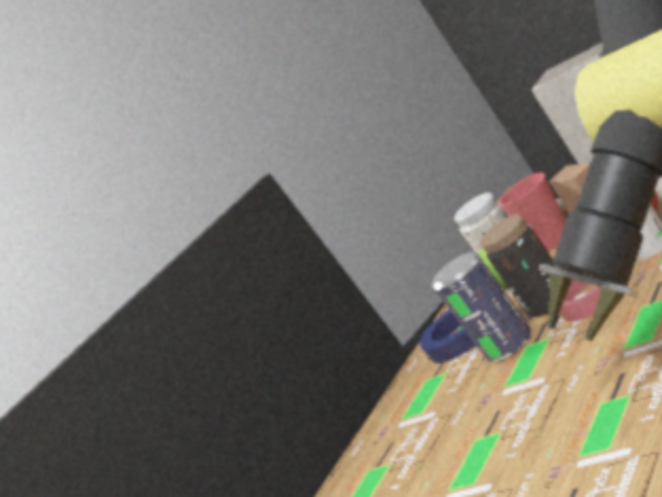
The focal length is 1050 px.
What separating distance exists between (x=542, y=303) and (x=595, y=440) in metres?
0.323

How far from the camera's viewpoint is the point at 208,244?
170.0 centimetres

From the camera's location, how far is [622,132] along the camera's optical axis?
0.913 m

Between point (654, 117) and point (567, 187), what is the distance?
47.7cm

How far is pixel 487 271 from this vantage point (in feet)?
3.962

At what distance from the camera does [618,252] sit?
90.5 cm

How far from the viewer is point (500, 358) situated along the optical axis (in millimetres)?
1220

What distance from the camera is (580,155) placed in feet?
9.448

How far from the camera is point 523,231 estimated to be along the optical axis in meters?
1.232

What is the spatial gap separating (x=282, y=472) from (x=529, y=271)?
603 mm

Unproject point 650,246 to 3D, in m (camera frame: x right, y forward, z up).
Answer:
(0.374, 1.196, 0.003)

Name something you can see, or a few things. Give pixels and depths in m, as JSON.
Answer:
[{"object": "jar", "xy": [521, 263], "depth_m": 1.231}, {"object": "can", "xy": [483, 307], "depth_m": 1.199}, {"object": "cup", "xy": [536, 208], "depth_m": 1.402}]

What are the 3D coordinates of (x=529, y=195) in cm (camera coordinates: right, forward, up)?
(26.5, 139.5, 7.2)

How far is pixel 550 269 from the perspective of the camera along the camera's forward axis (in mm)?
966
